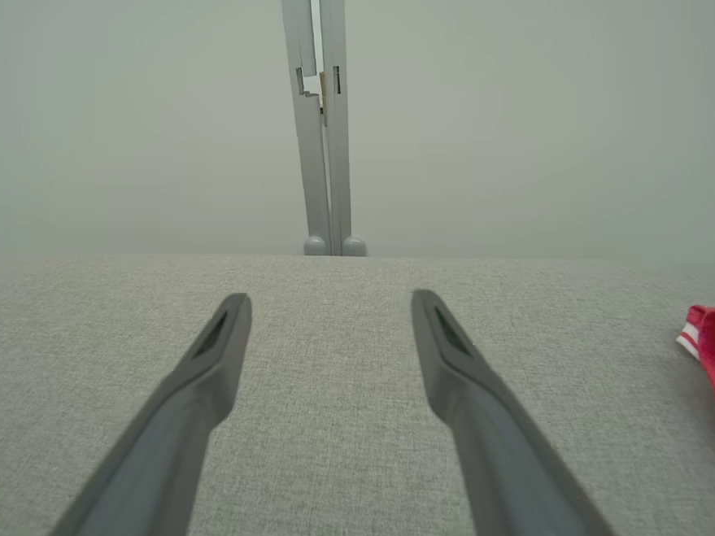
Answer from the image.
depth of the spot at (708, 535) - 171 millimeters.
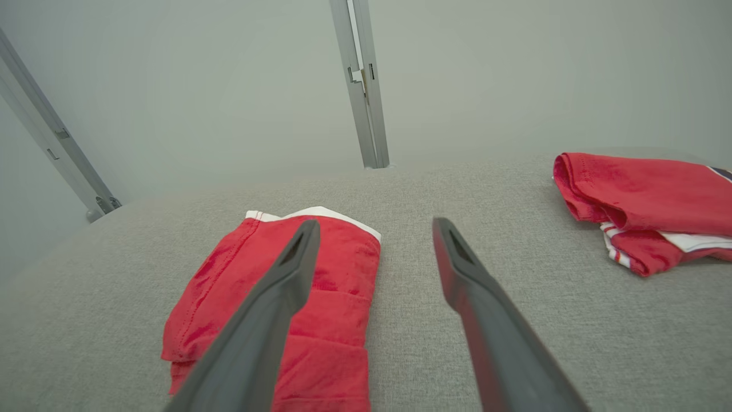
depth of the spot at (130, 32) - 710 millimeters.
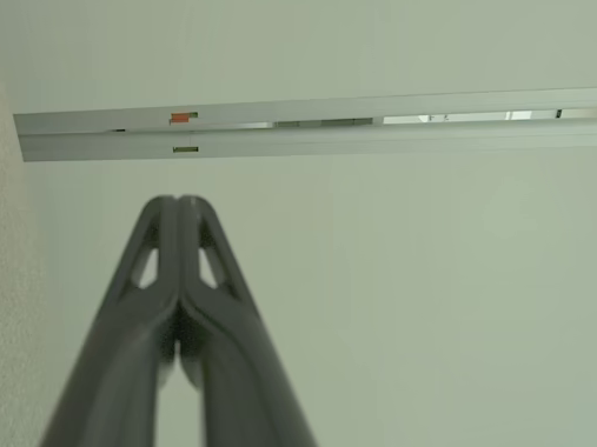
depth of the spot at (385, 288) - 968 millimeters.
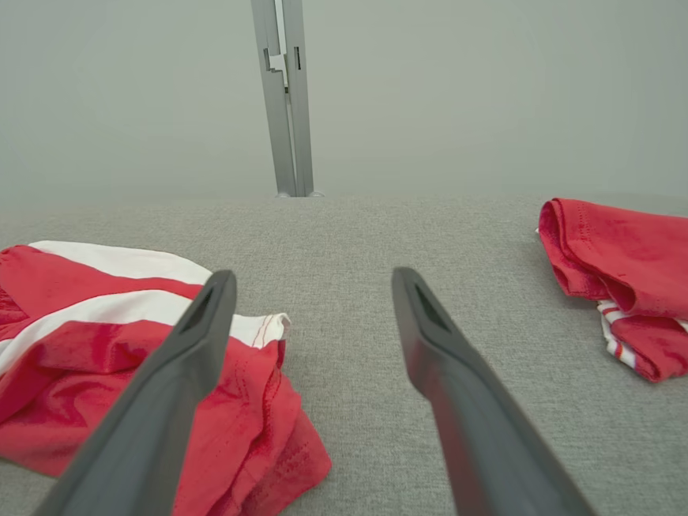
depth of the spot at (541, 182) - 752 millimeters.
